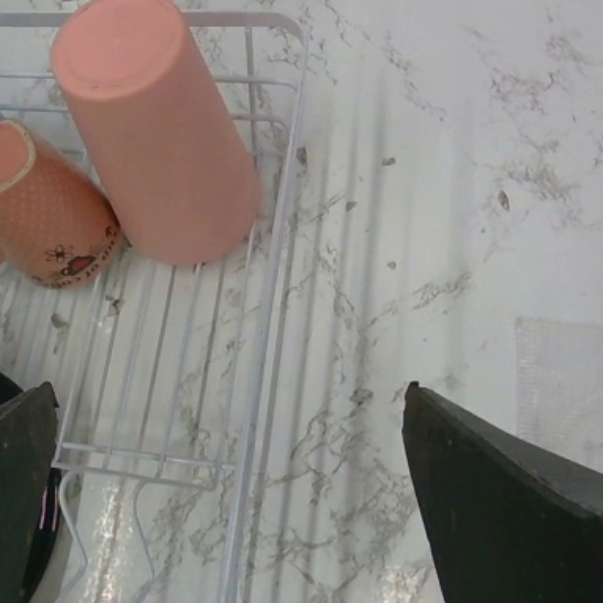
(1) Suppose the tall pink cup gets bumped rightward in the photo. Does that move it toward the centre?
Solution: yes
(2) For someone behind the camera facing the same way, is the tall pink cup on their left-hand side?
Solution: yes
